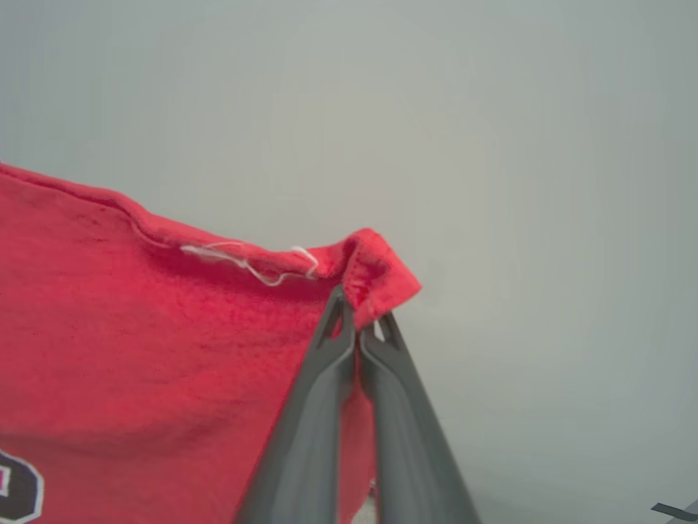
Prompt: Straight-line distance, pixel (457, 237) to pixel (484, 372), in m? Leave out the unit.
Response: 0.200

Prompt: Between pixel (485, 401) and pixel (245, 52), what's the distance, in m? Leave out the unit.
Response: 0.523

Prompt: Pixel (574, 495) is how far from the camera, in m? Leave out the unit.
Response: 0.530

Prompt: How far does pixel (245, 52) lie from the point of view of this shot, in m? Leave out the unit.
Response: 0.365

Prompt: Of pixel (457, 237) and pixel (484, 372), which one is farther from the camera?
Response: pixel (484, 372)

